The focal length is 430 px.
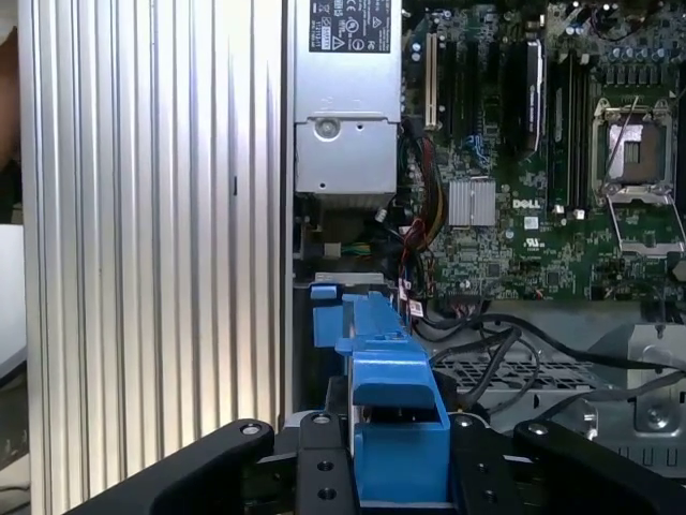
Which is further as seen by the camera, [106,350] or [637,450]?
[106,350]

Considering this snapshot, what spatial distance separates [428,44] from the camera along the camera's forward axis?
1.279 ft

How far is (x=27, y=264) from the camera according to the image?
428mm

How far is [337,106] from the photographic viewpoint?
0.260 meters

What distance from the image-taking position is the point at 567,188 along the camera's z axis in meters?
0.380

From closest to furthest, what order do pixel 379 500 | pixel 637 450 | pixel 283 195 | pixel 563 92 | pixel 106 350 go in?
1. pixel 379 500
2. pixel 283 195
3. pixel 637 450
4. pixel 563 92
5. pixel 106 350

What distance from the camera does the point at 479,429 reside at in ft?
0.345

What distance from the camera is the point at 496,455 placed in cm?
9.3

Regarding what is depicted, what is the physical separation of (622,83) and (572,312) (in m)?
0.224

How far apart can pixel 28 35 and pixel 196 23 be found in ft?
0.556

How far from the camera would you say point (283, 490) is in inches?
3.97

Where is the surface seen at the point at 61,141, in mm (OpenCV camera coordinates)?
(-282, -123, 422)

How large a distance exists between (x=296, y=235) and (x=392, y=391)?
0.200 m

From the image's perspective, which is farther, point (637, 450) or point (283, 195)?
point (637, 450)

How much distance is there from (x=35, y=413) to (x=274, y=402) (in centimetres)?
24.4

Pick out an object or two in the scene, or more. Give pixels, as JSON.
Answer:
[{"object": "motherboard", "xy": [536, 161]}]

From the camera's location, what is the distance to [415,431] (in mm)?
95

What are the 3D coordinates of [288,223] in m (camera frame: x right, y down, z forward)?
(-0.032, -0.024, 0.258)
